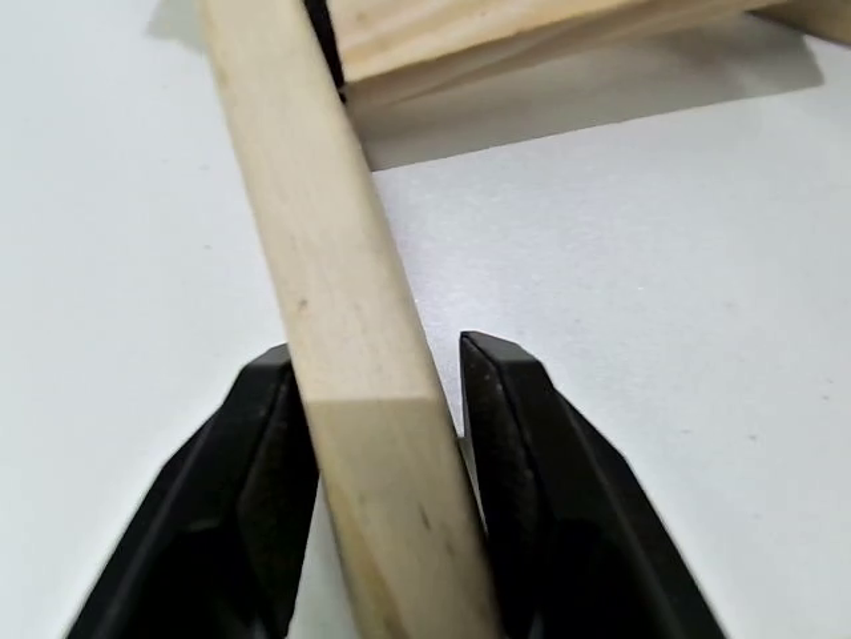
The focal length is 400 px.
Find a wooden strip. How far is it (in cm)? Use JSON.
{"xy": [400, 498], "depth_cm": 6.6}
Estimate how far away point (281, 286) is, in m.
0.077
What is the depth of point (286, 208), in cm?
8.3
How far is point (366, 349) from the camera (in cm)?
7.3
